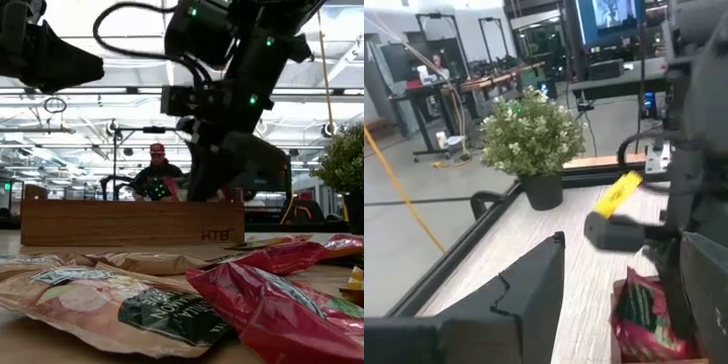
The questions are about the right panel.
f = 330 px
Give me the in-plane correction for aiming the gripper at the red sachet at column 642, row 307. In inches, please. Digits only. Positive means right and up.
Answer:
(1, -5)
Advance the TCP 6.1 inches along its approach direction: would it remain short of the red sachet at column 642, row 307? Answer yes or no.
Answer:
No.
